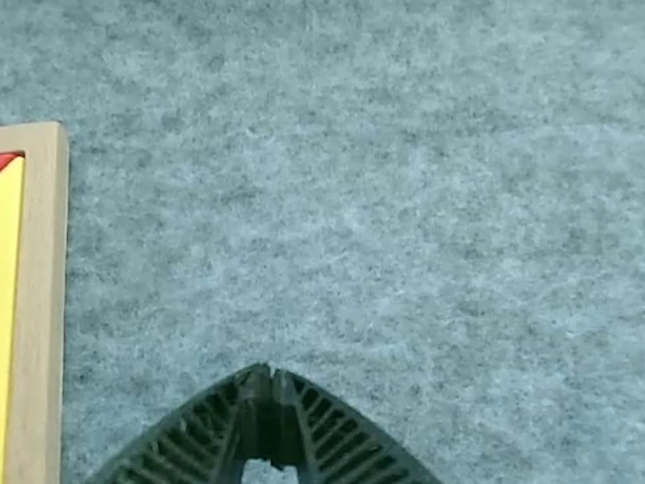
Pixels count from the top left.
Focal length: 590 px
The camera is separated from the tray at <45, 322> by 0.155 metres.
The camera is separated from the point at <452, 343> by 0.156 metres.
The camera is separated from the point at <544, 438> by 0.146 metres.
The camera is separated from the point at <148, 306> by 0.163 metres.
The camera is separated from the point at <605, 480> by 0.142 metres.
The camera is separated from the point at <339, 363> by 0.154 metres.
